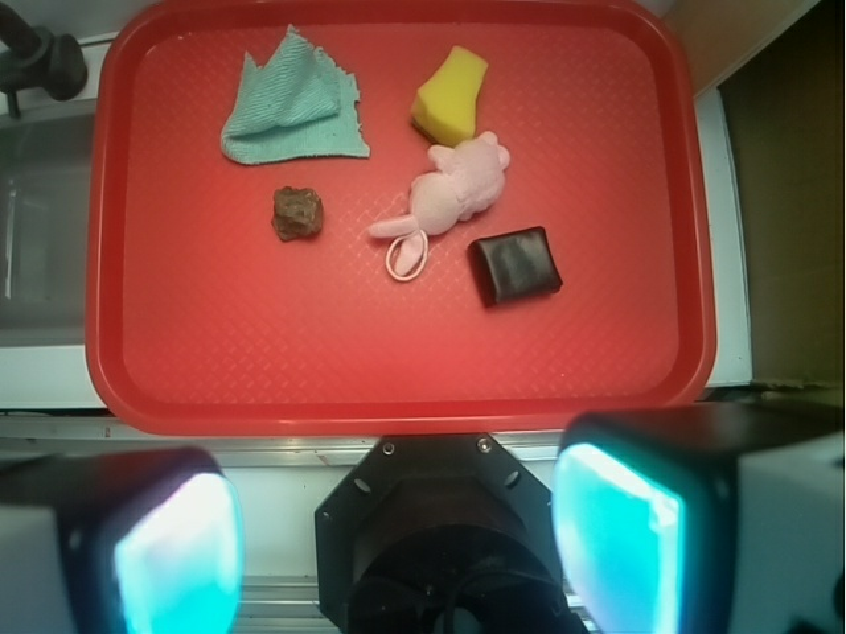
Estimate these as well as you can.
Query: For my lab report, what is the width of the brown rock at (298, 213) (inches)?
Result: 1.2 inches
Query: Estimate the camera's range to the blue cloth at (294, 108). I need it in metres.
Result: 0.277 metres
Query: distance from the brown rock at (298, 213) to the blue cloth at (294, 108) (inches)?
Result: 2.8 inches
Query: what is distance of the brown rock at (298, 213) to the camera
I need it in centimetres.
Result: 26.7 centimetres
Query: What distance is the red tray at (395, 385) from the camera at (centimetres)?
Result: 28.3 centimetres
